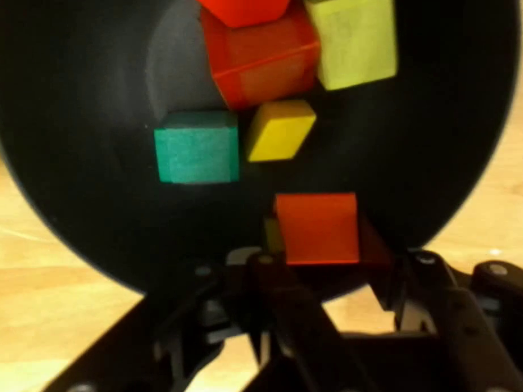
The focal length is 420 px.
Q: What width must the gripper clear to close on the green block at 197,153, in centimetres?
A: 3.3 centimetres.
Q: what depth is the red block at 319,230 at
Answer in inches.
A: 6.3 inches.
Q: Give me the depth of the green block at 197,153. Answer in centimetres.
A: 16.7 centimetres.
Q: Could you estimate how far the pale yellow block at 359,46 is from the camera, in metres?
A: 0.146 metres.
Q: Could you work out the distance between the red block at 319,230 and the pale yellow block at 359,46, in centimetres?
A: 6.8 centimetres.
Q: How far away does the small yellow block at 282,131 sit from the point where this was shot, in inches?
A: 6.8 inches.
